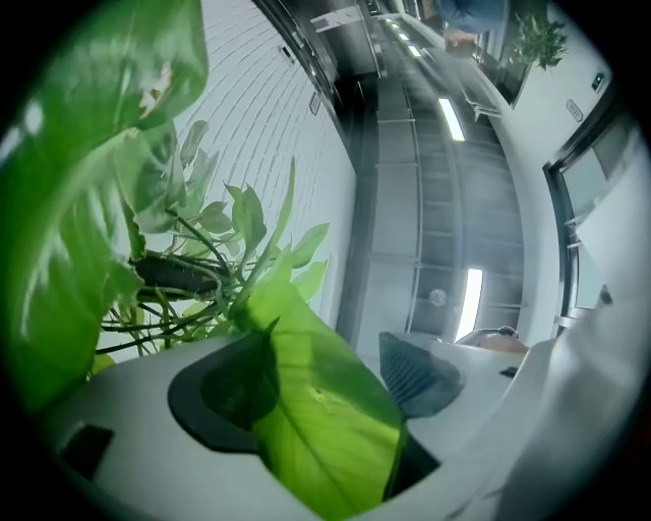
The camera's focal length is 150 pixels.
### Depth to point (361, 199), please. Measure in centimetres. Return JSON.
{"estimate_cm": 232.4}

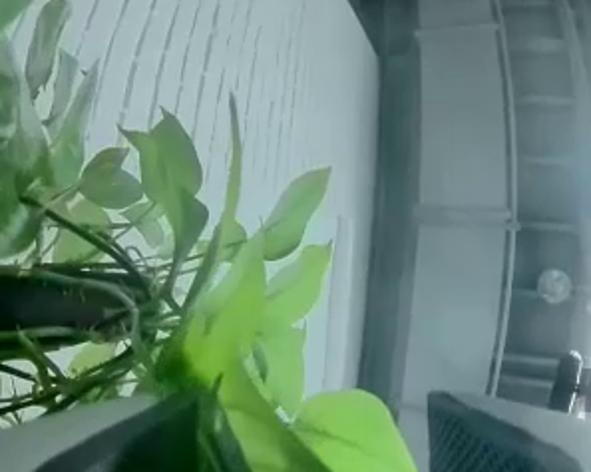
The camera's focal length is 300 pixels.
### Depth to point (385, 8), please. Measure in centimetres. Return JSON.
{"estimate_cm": 226.6}

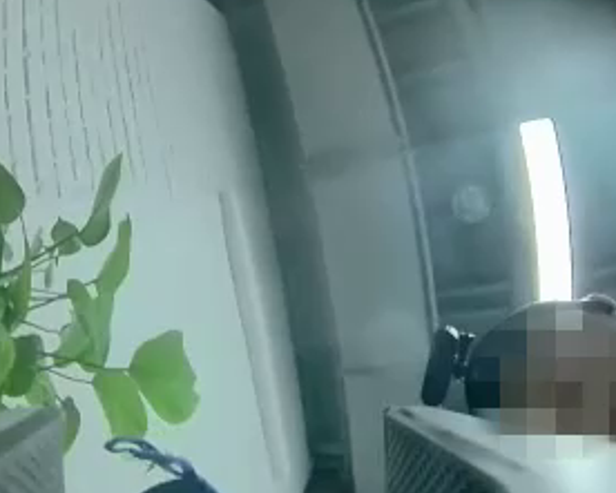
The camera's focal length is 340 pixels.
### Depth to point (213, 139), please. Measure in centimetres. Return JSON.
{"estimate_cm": 172.7}

